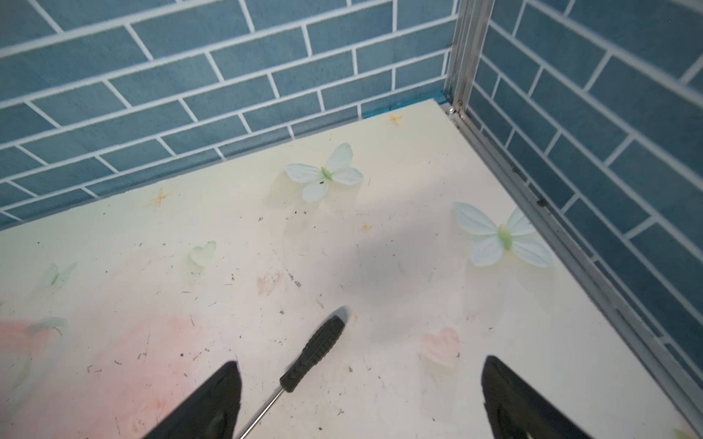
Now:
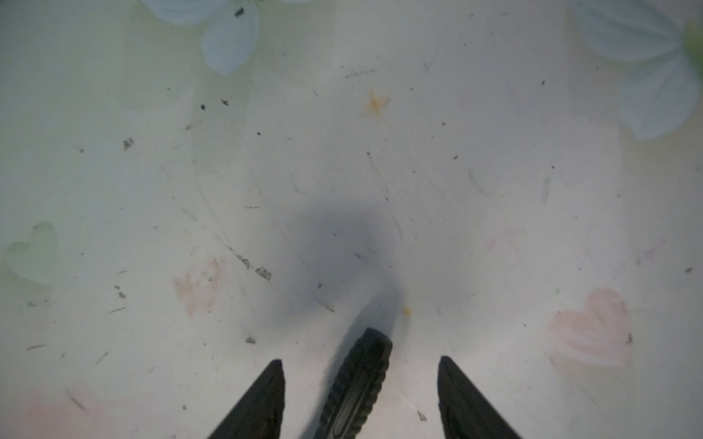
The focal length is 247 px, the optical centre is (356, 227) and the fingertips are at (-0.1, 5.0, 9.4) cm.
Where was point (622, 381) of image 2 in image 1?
[451, 375]
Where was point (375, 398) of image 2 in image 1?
[328, 349]
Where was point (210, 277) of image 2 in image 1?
[274, 280]
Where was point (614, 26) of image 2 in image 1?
[469, 219]
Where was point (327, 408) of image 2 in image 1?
[305, 349]
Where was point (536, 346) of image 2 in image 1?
[413, 347]
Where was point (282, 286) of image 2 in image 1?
[304, 291]
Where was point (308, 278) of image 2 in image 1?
[316, 290]
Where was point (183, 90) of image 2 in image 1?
[290, 204]
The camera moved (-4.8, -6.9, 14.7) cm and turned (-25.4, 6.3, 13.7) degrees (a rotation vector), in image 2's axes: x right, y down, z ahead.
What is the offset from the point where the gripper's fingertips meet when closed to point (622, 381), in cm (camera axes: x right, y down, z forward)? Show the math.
Match in image 1: (451, 375)
Lens distortion: small
Corrected for the turn = (451, 375) rotated by (25.4, -6.3, -13.7) degrees = (427, 230)
Parallax in x = 427 - 622 = -195 px
Pixels from centre = 427 - 356 = 71 px
Depth = (focal length * move right - pixels from centre * move ahead) / parallax = (247 * (-4.8) - 71 * 14.7) / (-195) = (-1185.6 - 1043.7) / (-195) = -2229.3 / (-195) = 11.4 cm
Right of the camera: about 12.4 cm
Down from the camera: about 6.6 cm
Offset = (right, down, depth) - fingertips = (12.4, 6.6, 11.4) - (-0.1, 5.0, 9.4) = (12.5, 1.6, 2.0) cm
Between the fingers? no
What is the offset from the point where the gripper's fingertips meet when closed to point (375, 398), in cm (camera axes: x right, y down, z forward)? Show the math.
Match in image 1: (328, 349)
Lens distortion: small
Corrected for the turn = (328, 349) rotated by (25.4, -6.3, -13.7) degrees = (319, 238)
Parallax in y = 238 - 398 = -160 px
Pixels from centre = 238 - 227 = 11 px
Depth = (focal length * move down - pixels from centre * move ahead) / parallax = (247 * (-6.9) - 11 * 14.7) / (-160) = (-1704.3 - 161.7) / (-160) = -1866 / (-160) = 11.7 cm
Right of the camera: about 0.9 cm
Down from the camera: about 7.6 cm
Offset = (right, down, depth) - fingertips = (0.9, 7.6, 11.7) - (-0.1, 5.0, 9.4) = (1.0, 2.6, 2.3) cm
Between the fingers? no
